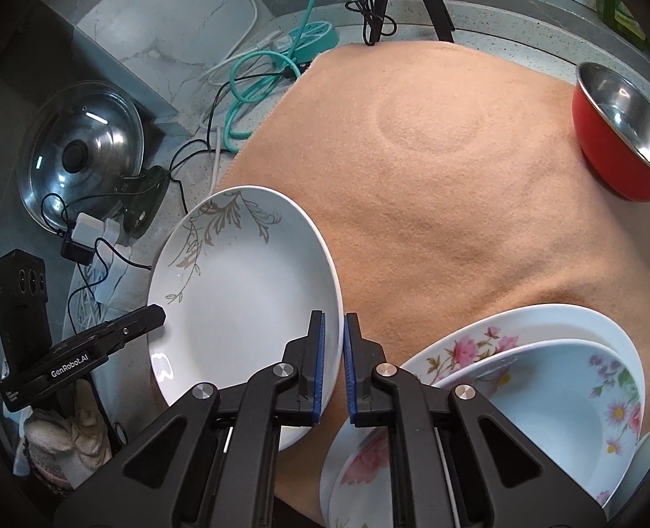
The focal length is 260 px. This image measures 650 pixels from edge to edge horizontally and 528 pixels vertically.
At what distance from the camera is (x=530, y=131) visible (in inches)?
4.86

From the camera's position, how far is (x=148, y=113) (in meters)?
0.362

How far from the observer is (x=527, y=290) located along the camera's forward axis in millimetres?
108

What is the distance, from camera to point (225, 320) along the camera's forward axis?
17.5cm

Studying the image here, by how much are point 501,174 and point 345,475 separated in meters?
0.187

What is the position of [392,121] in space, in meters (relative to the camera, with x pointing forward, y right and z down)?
(0.170, 0.051, -0.108)

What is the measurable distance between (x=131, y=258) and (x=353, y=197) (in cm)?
38.0

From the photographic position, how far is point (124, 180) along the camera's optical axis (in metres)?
0.363

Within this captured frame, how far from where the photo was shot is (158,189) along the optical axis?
0.337m

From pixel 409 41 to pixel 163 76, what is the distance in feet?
1.177

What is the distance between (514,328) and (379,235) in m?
0.094

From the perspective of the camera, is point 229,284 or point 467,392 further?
point 229,284

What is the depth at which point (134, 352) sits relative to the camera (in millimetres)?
280

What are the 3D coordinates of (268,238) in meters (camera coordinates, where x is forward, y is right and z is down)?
(0.172, -0.038, -0.017)

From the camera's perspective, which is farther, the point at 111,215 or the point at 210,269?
the point at 111,215

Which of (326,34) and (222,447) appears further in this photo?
(326,34)

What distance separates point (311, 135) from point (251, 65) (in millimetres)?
341

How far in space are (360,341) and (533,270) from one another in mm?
105

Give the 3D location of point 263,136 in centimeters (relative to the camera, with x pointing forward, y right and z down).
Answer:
(21.3, -5.7, -11.7)

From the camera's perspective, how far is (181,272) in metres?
0.192

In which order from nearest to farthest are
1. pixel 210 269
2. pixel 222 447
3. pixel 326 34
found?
pixel 222 447 < pixel 210 269 < pixel 326 34

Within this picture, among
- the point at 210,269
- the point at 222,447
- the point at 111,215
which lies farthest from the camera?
the point at 111,215

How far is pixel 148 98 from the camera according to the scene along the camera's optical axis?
29.8 cm
